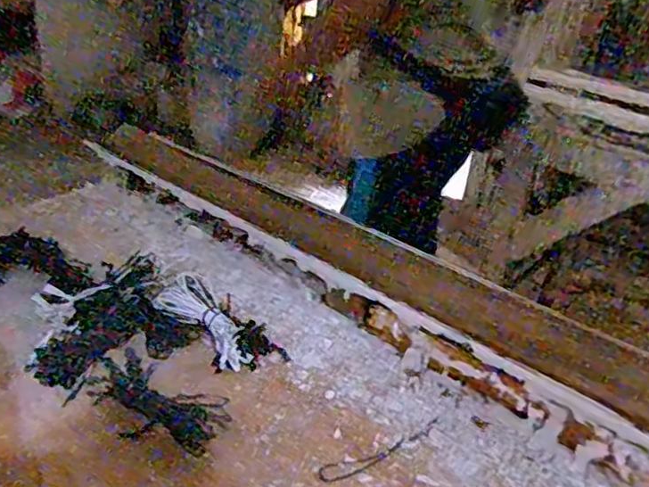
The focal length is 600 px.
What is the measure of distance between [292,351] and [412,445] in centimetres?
16.2

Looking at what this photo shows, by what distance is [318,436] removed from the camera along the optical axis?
55.6cm

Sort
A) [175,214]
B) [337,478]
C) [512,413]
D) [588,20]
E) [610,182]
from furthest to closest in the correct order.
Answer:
[588,20]
[610,182]
[175,214]
[512,413]
[337,478]

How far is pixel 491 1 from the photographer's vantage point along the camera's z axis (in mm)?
1244

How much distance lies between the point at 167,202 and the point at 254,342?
0.37m

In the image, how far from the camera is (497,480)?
54.5 cm

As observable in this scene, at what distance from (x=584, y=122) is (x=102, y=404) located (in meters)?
1.22

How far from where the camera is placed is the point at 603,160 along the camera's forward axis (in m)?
1.40

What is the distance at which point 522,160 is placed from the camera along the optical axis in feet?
4.80

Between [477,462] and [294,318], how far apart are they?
25.3 centimetres

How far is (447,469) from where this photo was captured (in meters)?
0.55

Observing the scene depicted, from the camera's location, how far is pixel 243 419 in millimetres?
556

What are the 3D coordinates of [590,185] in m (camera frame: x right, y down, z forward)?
(0.583, -0.125, 1.428)

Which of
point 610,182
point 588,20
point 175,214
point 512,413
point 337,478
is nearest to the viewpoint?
point 337,478

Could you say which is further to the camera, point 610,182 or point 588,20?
point 588,20

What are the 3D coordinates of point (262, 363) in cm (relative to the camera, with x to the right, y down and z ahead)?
(-6.7, 12.7, 62.7)

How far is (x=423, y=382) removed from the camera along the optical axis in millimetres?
637

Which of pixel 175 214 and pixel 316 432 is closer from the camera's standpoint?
pixel 316 432

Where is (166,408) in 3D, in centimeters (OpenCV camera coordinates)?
(-15.1, 15.7, 55.0)

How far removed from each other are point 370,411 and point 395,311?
12.7cm

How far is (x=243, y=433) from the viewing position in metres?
0.54

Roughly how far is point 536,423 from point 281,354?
0.839 feet
